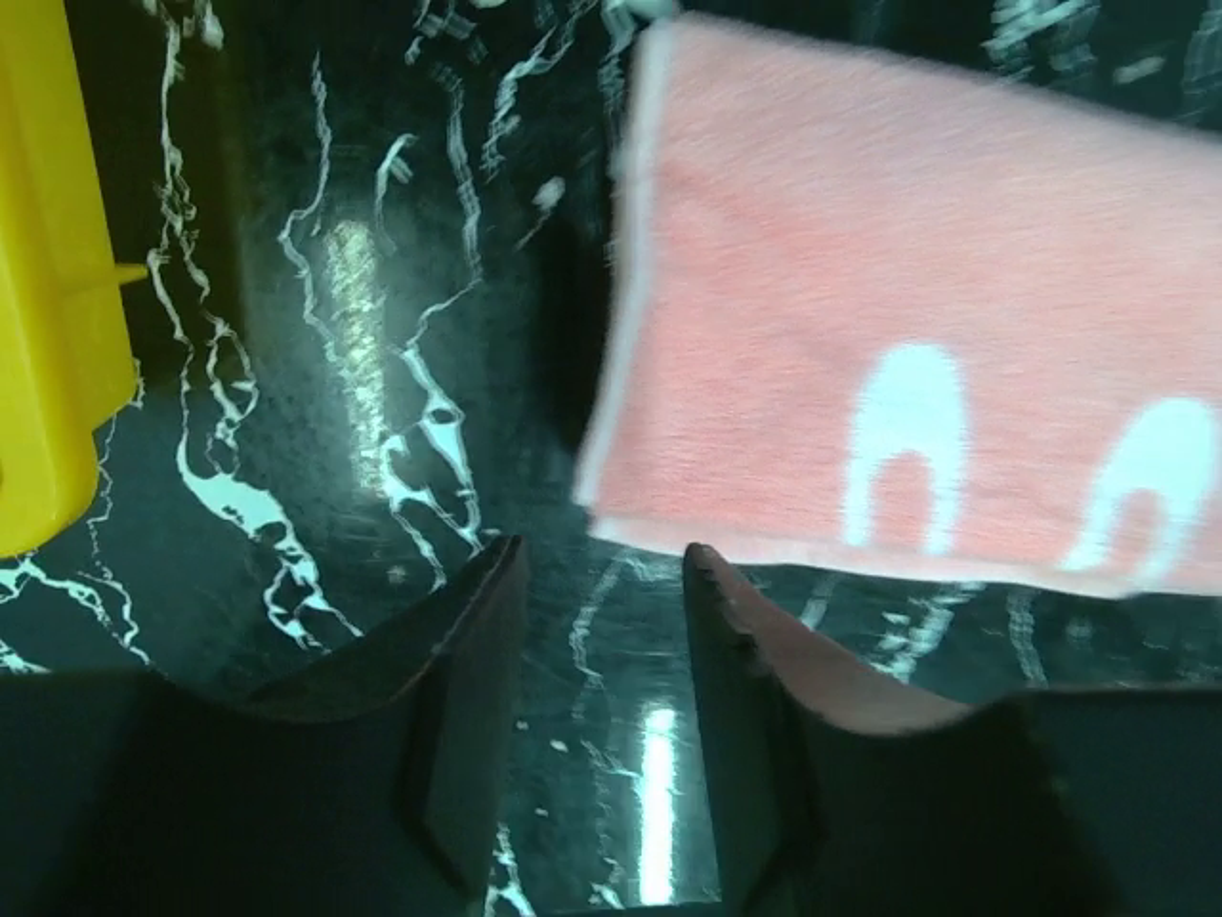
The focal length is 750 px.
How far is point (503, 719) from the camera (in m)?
0.12
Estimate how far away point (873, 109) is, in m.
0.17
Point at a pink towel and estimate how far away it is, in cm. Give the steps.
Pixel: (913, 348)
Opposite edges: (893, 576), (964, 73)
Apparent span = sqrt((964 - 893)^2 + (576 - 73)^2) = 508 px
Physical span ≈ 13.3 cm
Distance = focal length * physical span / apparent span = 750 * 13.3 / 508 = 19.6 cm
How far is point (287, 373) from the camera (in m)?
0.20
